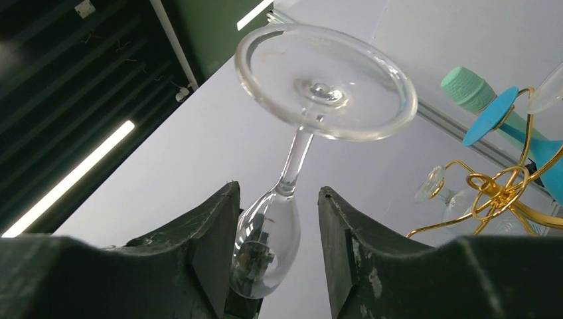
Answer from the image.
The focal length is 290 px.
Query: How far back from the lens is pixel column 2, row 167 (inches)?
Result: 60.6 inches
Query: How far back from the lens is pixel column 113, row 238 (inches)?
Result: 27.3 inches
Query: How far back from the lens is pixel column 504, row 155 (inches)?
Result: 30.1 inches
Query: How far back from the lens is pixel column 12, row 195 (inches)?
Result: 65.2 inches
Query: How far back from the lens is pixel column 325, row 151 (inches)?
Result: 30.7 inches
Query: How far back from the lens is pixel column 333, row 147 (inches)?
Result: 30.8 inches
